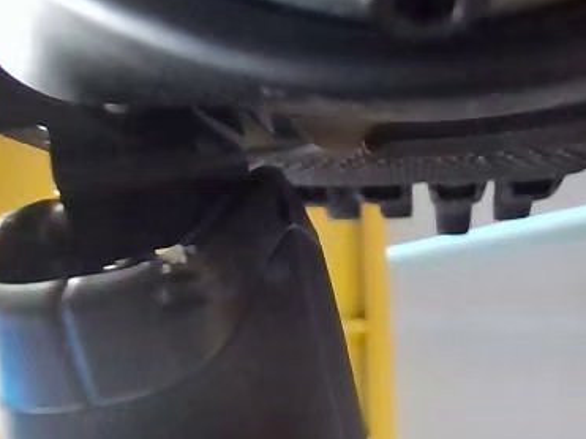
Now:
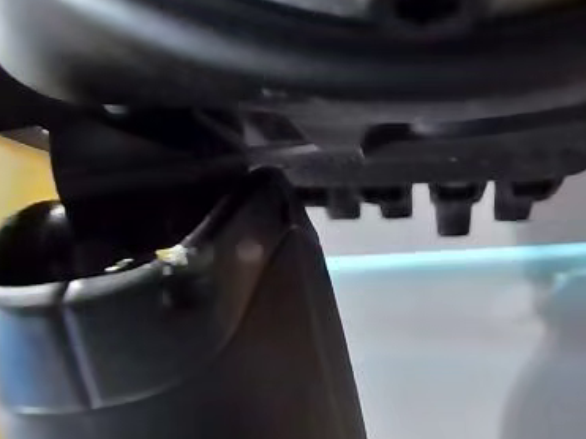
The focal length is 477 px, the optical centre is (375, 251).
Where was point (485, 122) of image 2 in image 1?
on the gripper
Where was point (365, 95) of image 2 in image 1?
on the gripper
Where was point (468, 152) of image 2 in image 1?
on the gripper
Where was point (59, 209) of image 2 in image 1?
on the gripper
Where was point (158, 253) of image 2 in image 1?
on the gripper
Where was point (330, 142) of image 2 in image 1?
on the gripper
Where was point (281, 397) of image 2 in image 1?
on the gripper
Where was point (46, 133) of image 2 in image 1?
on the gripper
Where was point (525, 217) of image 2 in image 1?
on the gripper
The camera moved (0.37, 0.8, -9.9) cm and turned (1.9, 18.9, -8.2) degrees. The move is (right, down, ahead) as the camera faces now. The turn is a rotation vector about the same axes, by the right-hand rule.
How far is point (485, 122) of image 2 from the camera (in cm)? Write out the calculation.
Match in image 1: it moves with the camera, so can't triangulate
Depth ≈ 7.3 cm
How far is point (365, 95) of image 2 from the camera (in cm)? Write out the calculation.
Match in image 1: it moves with the camera, so can't triangulate
Depth ≈ 6.3 cm
